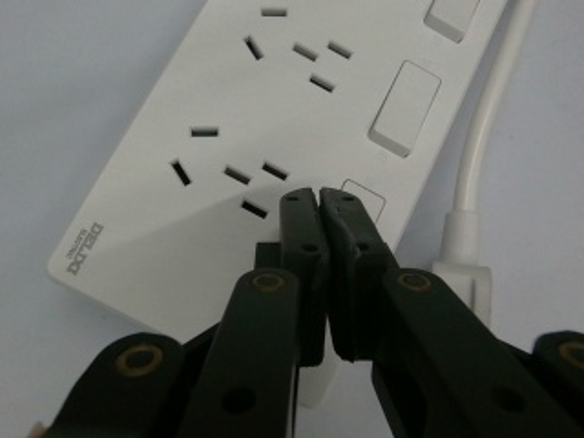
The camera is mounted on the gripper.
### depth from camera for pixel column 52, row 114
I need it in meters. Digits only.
0.134

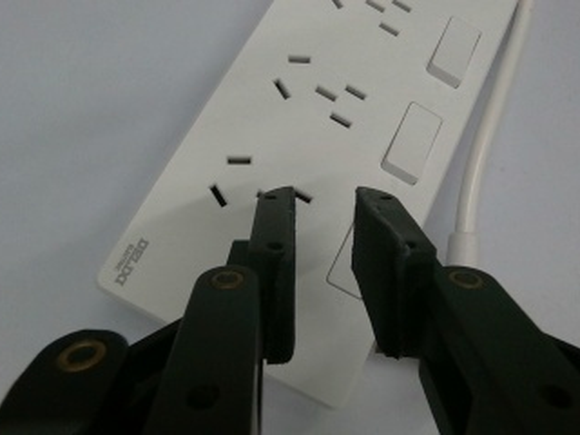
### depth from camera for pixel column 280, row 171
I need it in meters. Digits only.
0.132

